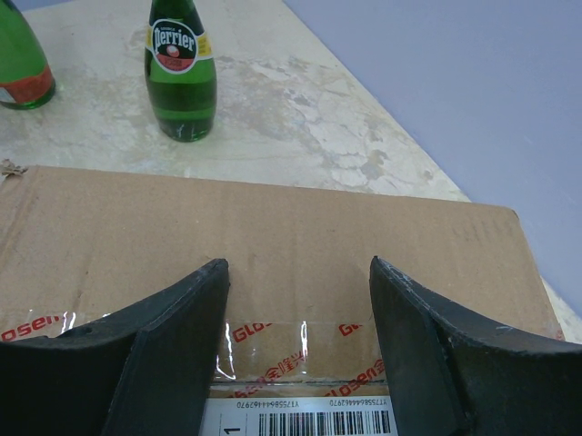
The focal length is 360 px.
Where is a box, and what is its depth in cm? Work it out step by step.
Pixel: (94, 241)
Edges: (269, 396), (287, 187)
Span in pixels = sqrt((287 - 269)^2 + (396 - 187)^2) = 210 px
Actual span ≈ 9.2 cm
Distance from the camera = focal length * actual span / span in pixels = 360 * 9.2 / 210 = 15.8 cm
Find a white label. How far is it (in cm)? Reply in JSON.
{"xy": [328, 415], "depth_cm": 12.5}
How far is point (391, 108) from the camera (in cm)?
47.3
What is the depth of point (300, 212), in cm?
16.8
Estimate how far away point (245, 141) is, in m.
0.41
